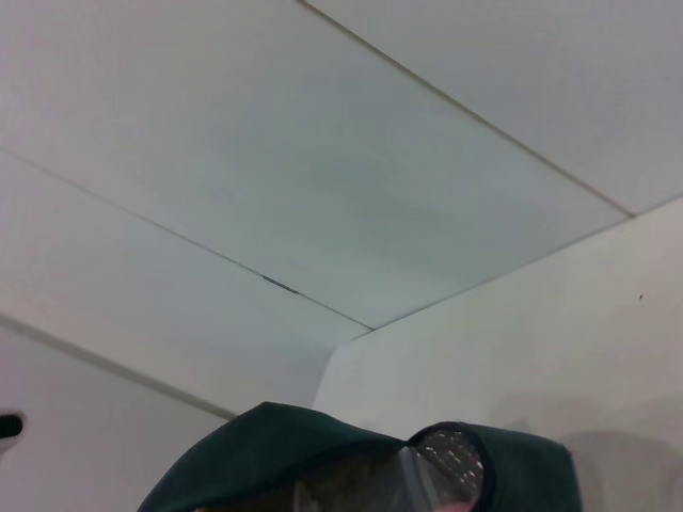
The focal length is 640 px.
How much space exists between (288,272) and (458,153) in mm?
287

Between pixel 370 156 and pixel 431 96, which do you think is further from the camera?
pixel 370 156

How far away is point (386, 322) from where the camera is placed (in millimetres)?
739

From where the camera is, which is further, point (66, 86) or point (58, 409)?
point (58, 409)

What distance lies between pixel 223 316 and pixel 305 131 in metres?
0.428

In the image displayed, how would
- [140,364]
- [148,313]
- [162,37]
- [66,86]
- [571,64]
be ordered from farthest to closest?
[140,364] > [148,313] > [66,86] > [162,37] > [571,64]

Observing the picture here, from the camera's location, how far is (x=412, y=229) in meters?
0.561

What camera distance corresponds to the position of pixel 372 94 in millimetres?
437

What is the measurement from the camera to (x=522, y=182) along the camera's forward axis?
1.541ft

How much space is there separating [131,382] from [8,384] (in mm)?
234

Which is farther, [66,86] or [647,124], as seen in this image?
[66,86]

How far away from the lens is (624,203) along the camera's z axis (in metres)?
0.456

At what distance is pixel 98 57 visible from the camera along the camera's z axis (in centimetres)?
47.8

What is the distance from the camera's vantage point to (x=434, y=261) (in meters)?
0.595

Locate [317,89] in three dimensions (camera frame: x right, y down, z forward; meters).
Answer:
(-0.021, -0.117, 0.448)

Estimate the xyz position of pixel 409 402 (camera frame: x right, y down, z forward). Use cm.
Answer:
(5.7, 13.6, 60.8)

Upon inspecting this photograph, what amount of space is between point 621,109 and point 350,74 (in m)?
0.169

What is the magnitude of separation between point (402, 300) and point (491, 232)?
0.571 ft

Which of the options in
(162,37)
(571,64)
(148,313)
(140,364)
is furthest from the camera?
(140,364)

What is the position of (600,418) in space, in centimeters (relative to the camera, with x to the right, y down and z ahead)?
(15.2, 9.7, 39.3)

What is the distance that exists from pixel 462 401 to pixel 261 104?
285 mm

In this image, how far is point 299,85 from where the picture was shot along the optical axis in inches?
17.68

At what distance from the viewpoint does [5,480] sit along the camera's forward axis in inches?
50.30
